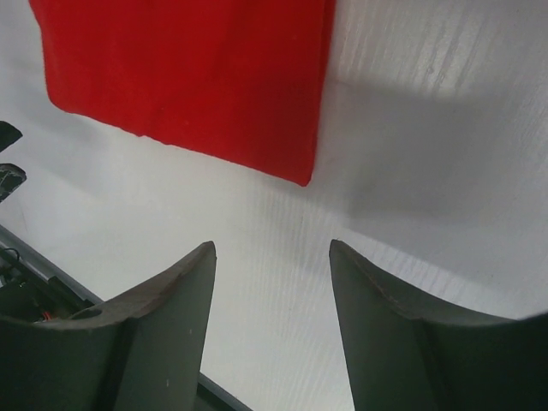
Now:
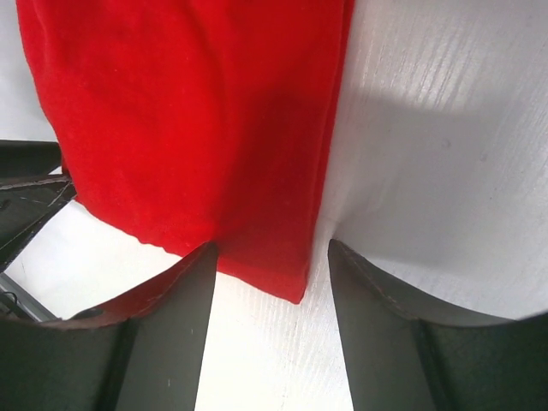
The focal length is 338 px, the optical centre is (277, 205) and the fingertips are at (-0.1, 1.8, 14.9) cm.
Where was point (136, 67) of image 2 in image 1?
out of view
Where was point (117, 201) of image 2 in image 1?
[109, 84]
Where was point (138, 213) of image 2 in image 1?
[131, 93]
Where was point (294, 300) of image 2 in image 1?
[300, 182]
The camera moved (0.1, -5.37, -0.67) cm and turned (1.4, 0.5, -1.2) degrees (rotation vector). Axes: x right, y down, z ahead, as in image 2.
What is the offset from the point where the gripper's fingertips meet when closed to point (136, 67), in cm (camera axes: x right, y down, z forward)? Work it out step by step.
Match in image 1: out of view, so can't triangulate
Depth ~ 14.1 cm
Right of the camera = (x - centre x) * depth / focal length = (136 - 277) * 14.1 / 338 = -5.9 cm
Down from the camera = (y - centre y) * depth / focal length = (67 - 205) * 14.1 / 338 = -5.8 cm
From the fingertips = (right, down, depth) - fingertips = (-5.9, -5.8, 14.1) - (-0.1, 1.8, 14.9) = (-5.8, -7.6, -0.8) cm
Would the fingertips close on that exact spot? no
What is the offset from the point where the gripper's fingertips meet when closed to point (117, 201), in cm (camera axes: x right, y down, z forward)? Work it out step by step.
Match in image 1: (109, 84)
Lens distortion: small
Without the rotation = (109, 84) rotated by (-1.4, -0.5, 1.2) degrees = (109, 89)
Disparity in y = 89 - 201 = -112 px
Pixels from centre = 89 - 205 = -116 px
Depth = (focal length * move down - pixels from centre * move ahead) / disparity = (338 * (-5.37) - (-116) * (-0.67)) / (-112) = (-1815.06 - 77.72) / (-112) = -1892.78 / (-112) = 16.9 cm
Right of the camera = (x - centre x) * depth / focal length = (117 - 277) * 16.9 / 338 = -8.0 cm
Down from the camera = (y - centre y) * depth / focal length = (201 - 205) * 16.9 / 338 = -0.2 cm
From the fingertips = (right, down, depth) - fingertips = (-8.0, -0.2, 16.9) - (-0.1, 1.8, 14.9) = (-7.9, -2.0, 2.0) cm
Would the fingertips close on that exact spot? no
